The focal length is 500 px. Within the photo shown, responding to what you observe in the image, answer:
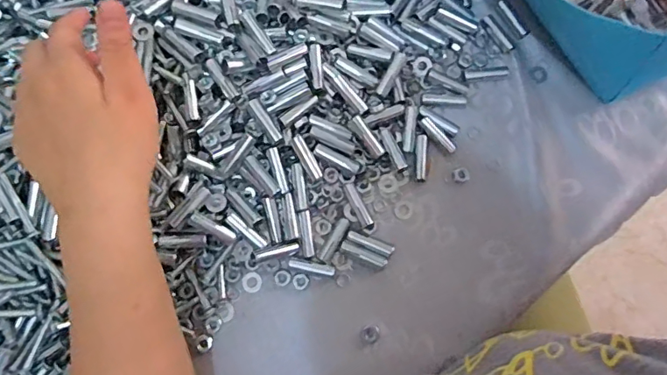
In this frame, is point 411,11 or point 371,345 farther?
point 411,11

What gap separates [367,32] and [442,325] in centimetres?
25.5

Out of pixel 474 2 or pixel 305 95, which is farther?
pixel 474 2

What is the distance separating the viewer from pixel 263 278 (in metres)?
0.411

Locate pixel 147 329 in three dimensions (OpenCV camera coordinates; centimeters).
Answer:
(-10.8, 8.2, 29.1)

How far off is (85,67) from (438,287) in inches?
11.78

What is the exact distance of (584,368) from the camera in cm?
28.2

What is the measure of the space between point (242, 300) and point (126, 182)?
165 mm

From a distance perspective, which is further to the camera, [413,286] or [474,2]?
[474,2]

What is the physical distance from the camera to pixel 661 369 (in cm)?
26.2

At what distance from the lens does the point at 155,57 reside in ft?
1.332

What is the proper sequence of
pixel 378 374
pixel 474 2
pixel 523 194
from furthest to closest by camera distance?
pixel 474 2 → pixel 523 194 → pixel 378 374

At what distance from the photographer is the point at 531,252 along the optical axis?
1.377 feet

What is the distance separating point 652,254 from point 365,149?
1014 mm

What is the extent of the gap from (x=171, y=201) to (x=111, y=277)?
0.139 m

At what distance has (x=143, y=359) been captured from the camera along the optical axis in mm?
289

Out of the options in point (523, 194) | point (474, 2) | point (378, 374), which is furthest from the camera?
point (474, 2)

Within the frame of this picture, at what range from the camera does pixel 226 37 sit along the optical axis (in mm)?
410

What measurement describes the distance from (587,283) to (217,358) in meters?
1.012

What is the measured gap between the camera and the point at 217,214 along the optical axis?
40.4 cm

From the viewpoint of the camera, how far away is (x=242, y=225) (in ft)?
1.319

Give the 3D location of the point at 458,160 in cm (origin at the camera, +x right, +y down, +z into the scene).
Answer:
(10.8, -2.3, 43.4)

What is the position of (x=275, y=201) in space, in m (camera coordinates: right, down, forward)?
(-0.048, 0.011, 0.411)
